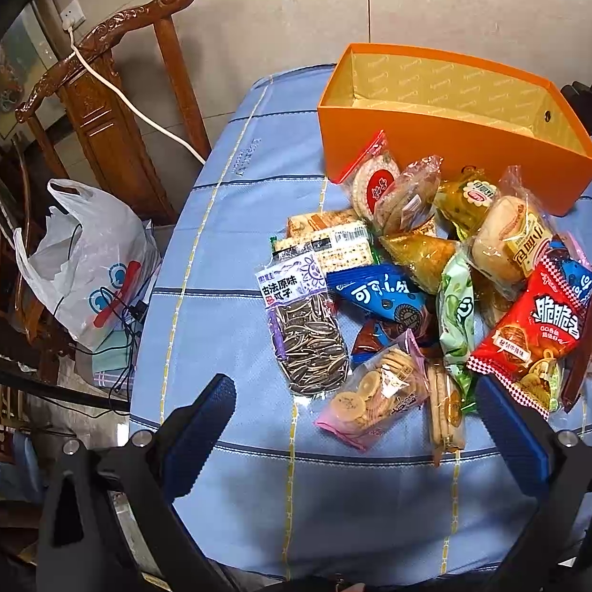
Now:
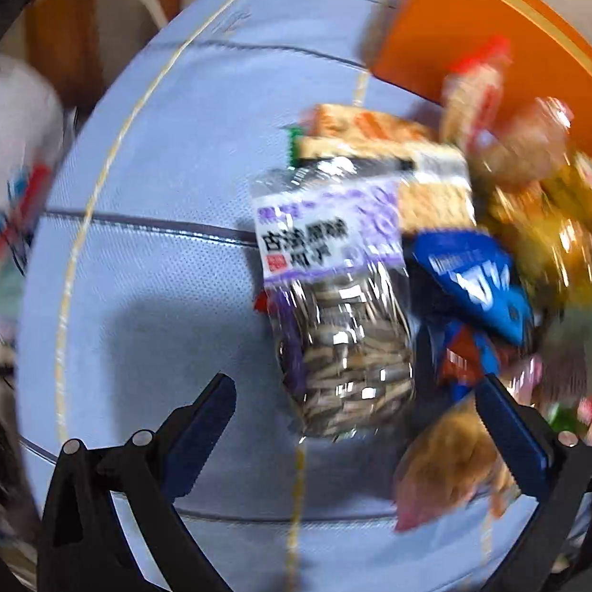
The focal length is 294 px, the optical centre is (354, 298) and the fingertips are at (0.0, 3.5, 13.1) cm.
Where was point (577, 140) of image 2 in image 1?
[477, 168]
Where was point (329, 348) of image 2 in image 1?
[295, 336]
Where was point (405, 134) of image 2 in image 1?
[337, 220]
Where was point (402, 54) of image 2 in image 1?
[340, 162]
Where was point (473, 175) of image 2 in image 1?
[374, 231]
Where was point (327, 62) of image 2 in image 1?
[302, 180]
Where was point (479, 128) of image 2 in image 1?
[373, 201]
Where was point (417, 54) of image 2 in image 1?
[349, 159]
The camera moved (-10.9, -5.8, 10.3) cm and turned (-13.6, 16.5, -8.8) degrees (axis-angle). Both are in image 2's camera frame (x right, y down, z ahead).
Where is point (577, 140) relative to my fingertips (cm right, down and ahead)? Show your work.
In image 1: (477, 168)
Lens distortion: too large to triangulate
Depth by eye ~ 17.1 cm
Right of the camera ~ 19.3 cm
Down from the camera ~ -13.7 cm
Offset = (right, down, depth) - fingertips = (19.3, -13.7, 17.1) - (0.0, 3.5, 13.1) = (19.3, -17.2, 4.0) cm
Would the fingertips close on that exact spot? no
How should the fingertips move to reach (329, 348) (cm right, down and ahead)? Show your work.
In image 1: (295, 336)
Lens distortion: small
Corrected for the turn = (295, 336) rotated by (13.6, -16.5, 8.8) degrees = (198, 248)
Shift in x = 198 - 329 = -131 px
Pixels from centre = 198 - 354 = -156 px
Depth = (focal length * move right - pixels from centre * move ahead) / shift = (294 * (-10.9) - (-156) * 10.3) / (-131) = (-3204.6 - (-1606.8)) / (-131) = -1597.8 / (-131) = 12.2 cm
Right of the camera = (x - centre x) * depth / focal length = (329 - 354) * 12.2 / 294 = -1.0 cm
Down from the camera = (y - centre y) * depth / focal length = (348 - 298) * 12.2 / 294 = 2.1 cm
Offset = (right, down, depth) - fingertips = (-1.0, 2.1, 12.2) - (0.0, 3.5, 13.1) = (-1.0, -1.4, -0.9) cm
Would the fingertips close on that exact spot? maybe
